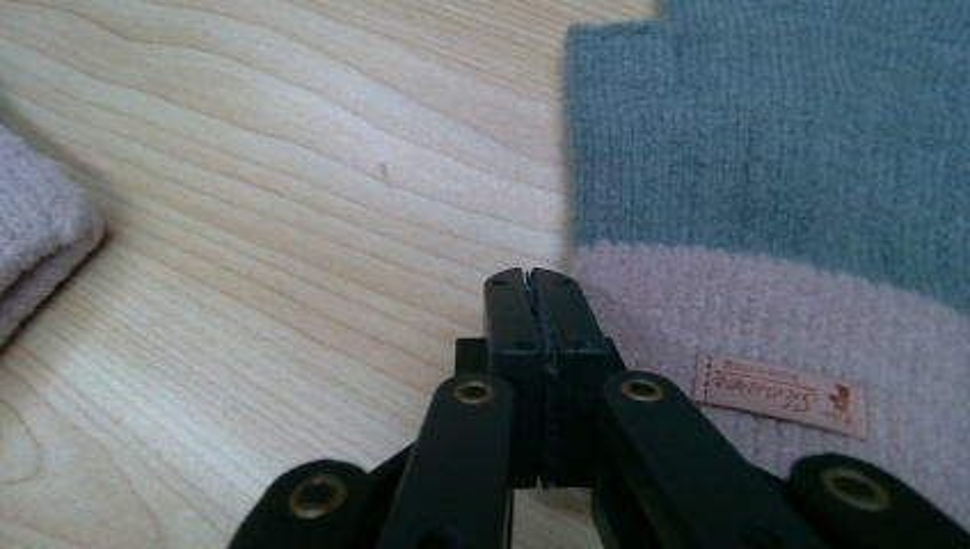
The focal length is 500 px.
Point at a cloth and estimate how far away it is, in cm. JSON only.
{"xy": [769, 115], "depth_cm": 12.7}
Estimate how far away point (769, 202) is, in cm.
12.2
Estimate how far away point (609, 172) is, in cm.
12.7
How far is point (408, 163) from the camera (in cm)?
13.4
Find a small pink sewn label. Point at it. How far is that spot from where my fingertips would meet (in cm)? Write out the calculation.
Where the fingertips would meet: at (523, 303), depth ≈ 11.2 cm
Small pink sewn label: at (769, 390), depth ≈ 8.9 cm
Forward = object depth - fingertip depth = 8.9 - 11.2 = -2.3 cm
Right of the fingertips ≈ 4.3 cm
Down from the fingertips ≈ 1.4 cm
Distance = sqrt(forward^2 + right^2 + down^2) = sqrt((-2.3)^2 + 4.3^2 + 1.4^2) = 5.1 cm
